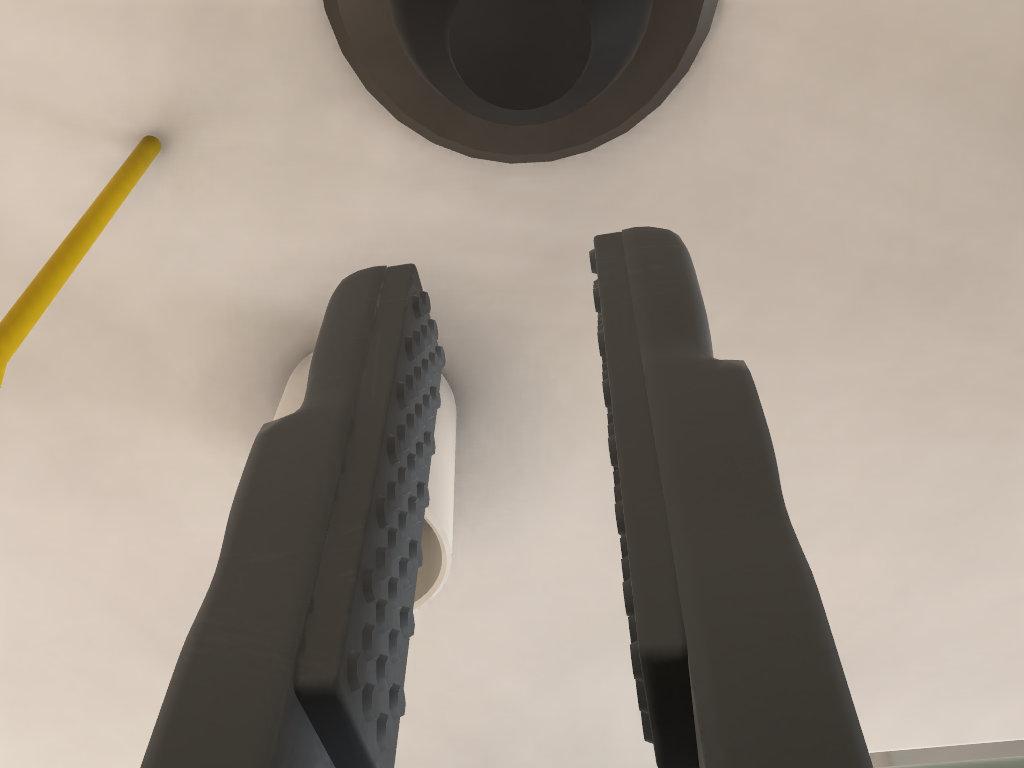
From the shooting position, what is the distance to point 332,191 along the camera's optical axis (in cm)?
29.8

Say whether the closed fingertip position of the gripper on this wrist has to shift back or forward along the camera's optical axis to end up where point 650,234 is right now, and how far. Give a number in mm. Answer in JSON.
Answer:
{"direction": "back", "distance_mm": 25}

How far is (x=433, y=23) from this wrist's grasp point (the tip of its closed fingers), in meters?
0.107

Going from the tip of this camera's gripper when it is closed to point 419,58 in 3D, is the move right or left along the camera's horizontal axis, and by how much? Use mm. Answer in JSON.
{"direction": "left", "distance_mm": 23}

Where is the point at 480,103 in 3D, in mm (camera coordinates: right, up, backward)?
(-8, 69, -231)

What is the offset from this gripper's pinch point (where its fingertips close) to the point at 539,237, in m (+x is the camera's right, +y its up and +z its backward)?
(0.008, 0.026, -0.175)

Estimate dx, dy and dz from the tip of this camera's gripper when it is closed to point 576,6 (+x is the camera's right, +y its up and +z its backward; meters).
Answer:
(0.014, 0.061, -0.073)

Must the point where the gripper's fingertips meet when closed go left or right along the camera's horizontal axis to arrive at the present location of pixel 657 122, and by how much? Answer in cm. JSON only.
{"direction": "right", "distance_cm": 4.3}

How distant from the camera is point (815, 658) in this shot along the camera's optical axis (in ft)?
0.203

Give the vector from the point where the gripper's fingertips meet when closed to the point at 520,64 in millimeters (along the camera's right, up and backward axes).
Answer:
(1, 50, -80)

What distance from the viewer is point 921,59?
27.1cm

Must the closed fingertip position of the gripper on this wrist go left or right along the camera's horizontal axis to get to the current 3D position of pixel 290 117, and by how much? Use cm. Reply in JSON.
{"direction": "left", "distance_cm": 6.7}

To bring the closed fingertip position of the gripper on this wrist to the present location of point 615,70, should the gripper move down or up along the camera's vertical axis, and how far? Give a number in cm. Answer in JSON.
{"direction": "up", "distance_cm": 5.5}

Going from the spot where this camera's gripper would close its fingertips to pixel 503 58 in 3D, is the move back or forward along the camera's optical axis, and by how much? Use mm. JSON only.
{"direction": "forward", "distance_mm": 79}

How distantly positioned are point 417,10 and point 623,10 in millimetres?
48

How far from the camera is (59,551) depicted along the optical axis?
0.403 m

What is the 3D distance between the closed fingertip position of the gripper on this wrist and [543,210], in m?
0.172

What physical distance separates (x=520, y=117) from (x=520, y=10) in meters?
0.033

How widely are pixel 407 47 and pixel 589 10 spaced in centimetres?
5.3

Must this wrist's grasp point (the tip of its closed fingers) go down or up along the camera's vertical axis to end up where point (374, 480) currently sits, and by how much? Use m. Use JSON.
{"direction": "down", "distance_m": 0.030}
